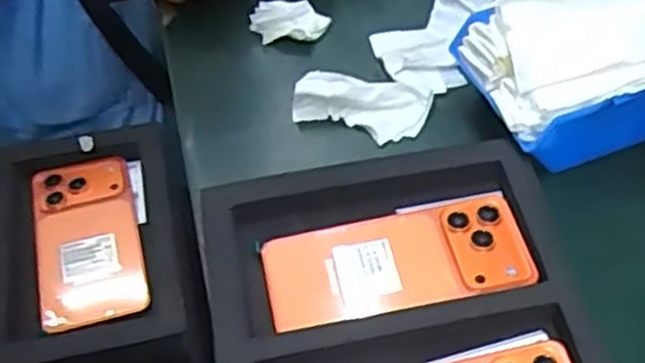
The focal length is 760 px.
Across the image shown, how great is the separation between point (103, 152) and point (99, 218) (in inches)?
2.32

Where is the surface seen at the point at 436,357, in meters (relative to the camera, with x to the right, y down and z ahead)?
(0.067, 0.103, 0.431)

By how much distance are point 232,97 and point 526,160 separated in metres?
0.243

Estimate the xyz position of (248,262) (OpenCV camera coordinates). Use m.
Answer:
(-0.046, 0.052, 0.483)

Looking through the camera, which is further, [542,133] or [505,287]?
[542,133]

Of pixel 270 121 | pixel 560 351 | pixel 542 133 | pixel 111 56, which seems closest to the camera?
pixel 560 351

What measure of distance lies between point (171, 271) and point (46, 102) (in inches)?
14.28

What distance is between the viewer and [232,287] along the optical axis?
18.34 inches

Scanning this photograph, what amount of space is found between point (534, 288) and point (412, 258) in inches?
3.13

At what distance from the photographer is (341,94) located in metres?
0.586

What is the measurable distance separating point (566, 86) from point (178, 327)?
31.1cm

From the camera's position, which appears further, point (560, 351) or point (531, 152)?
point (531, 152)

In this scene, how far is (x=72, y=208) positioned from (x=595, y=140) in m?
0.407

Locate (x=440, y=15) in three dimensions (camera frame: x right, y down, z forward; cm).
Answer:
(10.3, -14.2, 66.8)

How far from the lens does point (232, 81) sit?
2.088 ft

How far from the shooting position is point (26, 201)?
65.2 cm

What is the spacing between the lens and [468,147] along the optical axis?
1.693ft

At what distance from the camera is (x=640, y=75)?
48.1 cm

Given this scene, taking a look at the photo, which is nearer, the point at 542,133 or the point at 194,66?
the point at 542,133

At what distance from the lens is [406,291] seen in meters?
0.453

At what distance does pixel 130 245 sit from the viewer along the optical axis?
0.632 metres

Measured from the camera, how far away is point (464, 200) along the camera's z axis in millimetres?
505

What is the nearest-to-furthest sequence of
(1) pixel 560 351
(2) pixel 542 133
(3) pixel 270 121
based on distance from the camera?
(1) pixel 560 351 < (2) pixel 542 133 < (3) pixel 270 121
